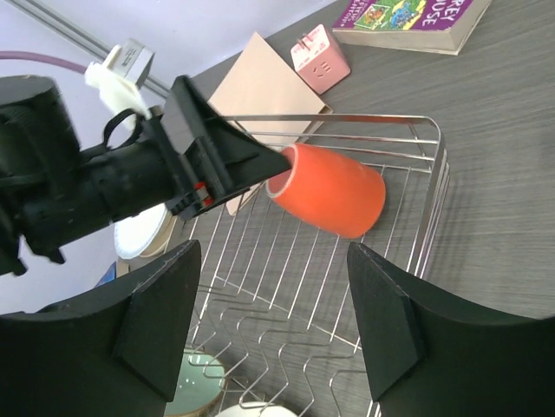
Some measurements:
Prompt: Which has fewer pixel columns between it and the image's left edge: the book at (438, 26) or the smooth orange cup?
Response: The smooth orange cup.

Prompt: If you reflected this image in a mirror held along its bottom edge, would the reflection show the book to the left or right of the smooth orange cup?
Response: Right.

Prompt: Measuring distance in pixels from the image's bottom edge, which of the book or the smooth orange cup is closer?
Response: The smooth orange cup.

